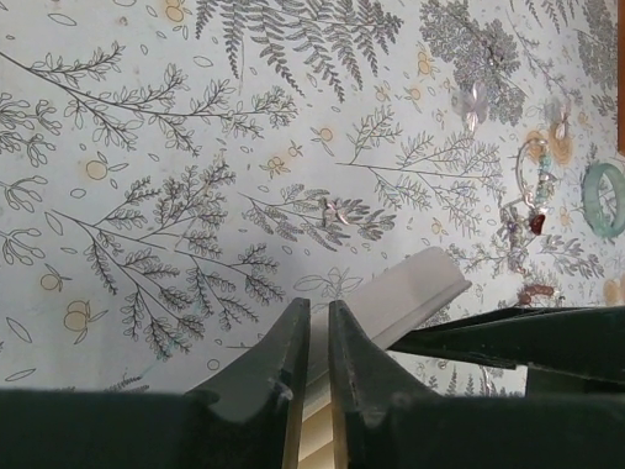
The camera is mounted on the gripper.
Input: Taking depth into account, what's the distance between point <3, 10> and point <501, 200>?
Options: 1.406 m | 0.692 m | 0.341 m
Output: 0.341 m
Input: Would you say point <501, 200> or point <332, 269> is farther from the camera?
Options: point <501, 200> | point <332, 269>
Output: point <501, 200>
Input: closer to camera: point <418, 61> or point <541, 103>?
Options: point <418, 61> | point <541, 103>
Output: point <418, 61>
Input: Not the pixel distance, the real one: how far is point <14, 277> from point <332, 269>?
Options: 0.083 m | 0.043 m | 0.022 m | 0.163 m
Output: 0.163 m
